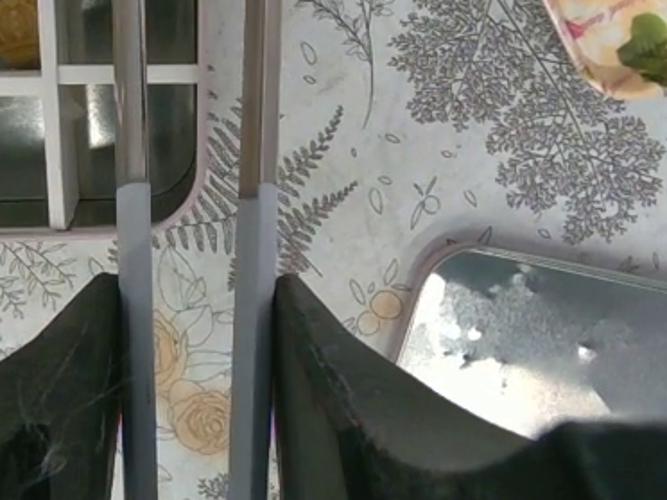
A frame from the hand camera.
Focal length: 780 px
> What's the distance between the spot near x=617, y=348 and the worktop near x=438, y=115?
Roughly 4.8 inches in a straight line.
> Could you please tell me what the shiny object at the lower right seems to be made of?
Shiny metal
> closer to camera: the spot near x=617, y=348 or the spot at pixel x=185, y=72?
Going with the spot at pixel x=185, y=72.
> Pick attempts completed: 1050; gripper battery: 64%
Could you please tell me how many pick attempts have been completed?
1050 pick attempts
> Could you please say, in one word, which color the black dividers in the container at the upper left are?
White
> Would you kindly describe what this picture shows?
A gripper with two long fingers is held above a surface with a botanical print, with a divided container at the upper left, a shiny metal object at the lower right and part of a floral-patterned item at the upper right.
